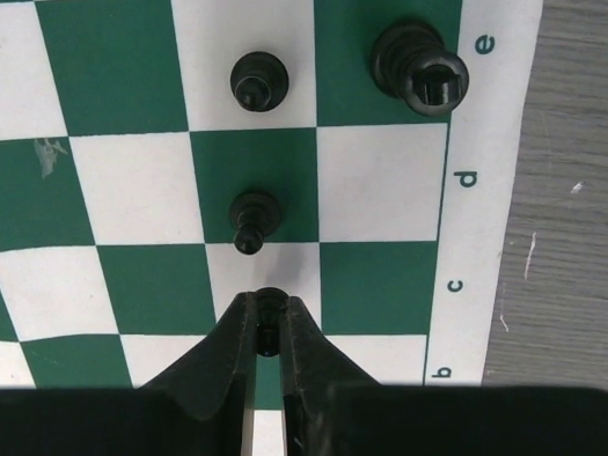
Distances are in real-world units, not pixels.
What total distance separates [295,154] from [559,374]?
0.414 feet

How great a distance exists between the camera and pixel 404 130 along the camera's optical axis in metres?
0.145

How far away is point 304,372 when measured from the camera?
8.7 centimetres

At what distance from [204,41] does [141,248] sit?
69 mm

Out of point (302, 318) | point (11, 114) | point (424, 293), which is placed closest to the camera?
point (302, 318)

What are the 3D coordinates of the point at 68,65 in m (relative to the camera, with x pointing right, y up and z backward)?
(-0.066, 0.046, -0.138)

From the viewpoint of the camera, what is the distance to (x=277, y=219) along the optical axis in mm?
153

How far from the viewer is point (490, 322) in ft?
0.573

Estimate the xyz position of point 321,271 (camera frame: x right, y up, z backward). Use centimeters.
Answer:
(0.5, -1.4, -16.6)

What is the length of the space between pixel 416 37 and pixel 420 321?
0.093 meters

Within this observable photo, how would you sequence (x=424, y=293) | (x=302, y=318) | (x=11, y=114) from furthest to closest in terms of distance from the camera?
(x=424, y=293)
(x=11, y=114)
(x=302, y=318)

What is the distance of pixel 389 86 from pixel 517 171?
0.049 metres

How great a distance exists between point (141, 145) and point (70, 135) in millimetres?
22

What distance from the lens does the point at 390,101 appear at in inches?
5.56

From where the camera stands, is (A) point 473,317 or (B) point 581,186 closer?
(B) point 581,186

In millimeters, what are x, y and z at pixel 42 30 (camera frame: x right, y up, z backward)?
(-71, 54, -134)

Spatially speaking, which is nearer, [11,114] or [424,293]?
[11,114]

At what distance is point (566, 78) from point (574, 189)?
1.31 inches

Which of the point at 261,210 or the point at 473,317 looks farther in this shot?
the point at 473,317

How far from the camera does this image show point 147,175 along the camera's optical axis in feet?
0.498

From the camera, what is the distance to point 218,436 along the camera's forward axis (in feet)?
0.223

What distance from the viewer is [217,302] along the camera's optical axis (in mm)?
172

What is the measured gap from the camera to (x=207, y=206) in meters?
0.156
